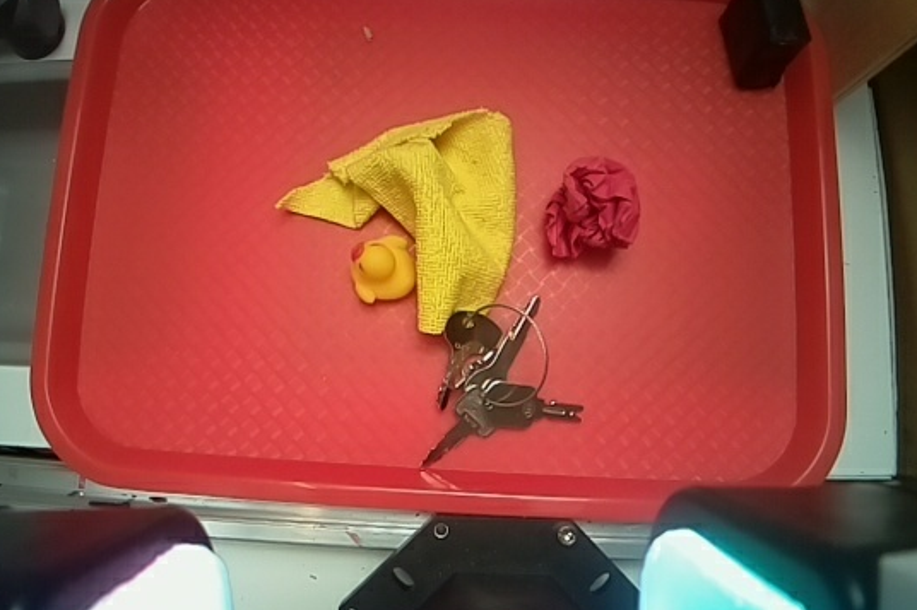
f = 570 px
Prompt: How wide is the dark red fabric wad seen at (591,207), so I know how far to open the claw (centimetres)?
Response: About 4.5 cm across.

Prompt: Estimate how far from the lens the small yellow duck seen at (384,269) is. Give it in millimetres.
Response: Roughly 271 mm from the viewpoint.

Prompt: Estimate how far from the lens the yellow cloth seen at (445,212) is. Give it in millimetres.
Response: Its depth is about 257 mm.

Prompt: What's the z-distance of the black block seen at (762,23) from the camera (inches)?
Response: Roughly 10.5 in.

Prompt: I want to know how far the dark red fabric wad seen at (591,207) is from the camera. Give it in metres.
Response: 0.265 m, roughly.

